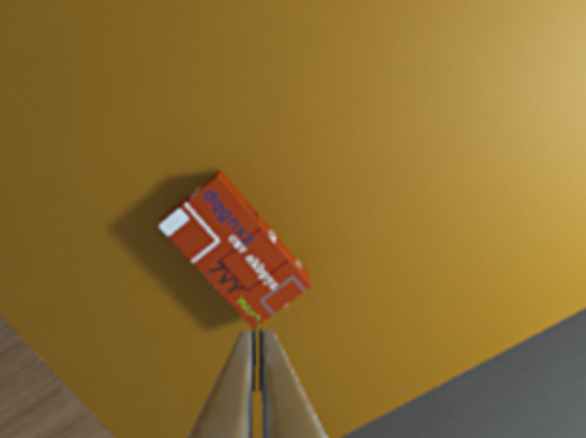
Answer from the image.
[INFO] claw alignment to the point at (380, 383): Right by 10.6 centimetres and down by 19.6 centimetres.
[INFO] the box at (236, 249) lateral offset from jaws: Left by 1.6 centimetres.
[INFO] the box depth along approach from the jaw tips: 21.5 centimetres.
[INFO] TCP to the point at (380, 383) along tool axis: 23.2 centimetres.
